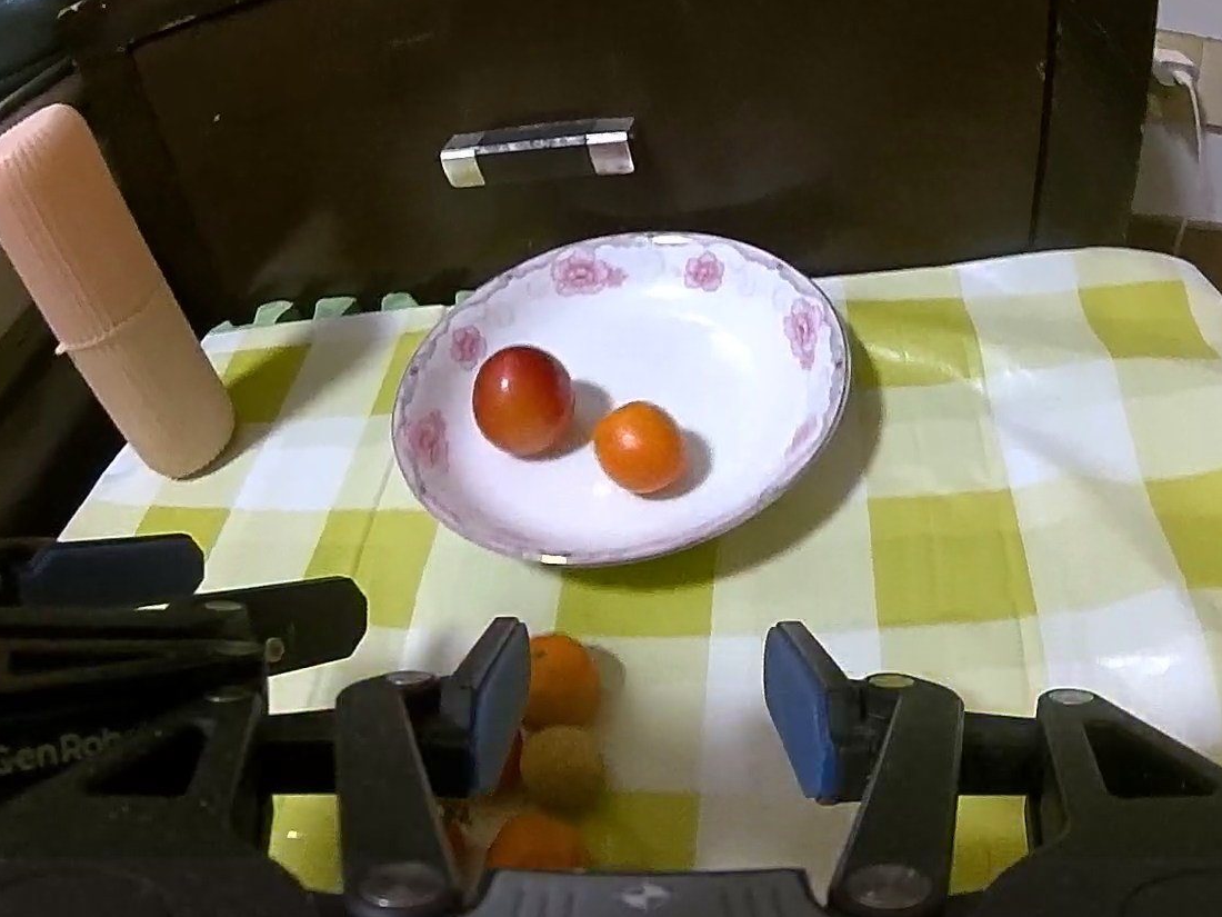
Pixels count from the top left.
The camera is separated from the plate at pixel [713, 330] by 37.3 centimeters.
The tomato at pixel [522, 400] is approximately 4.2 centimeters in width.
The real-world distance between the tomato at pixel [522, 400] and the plate at pixel [713, 330] is approximately 10.0 centimeters.
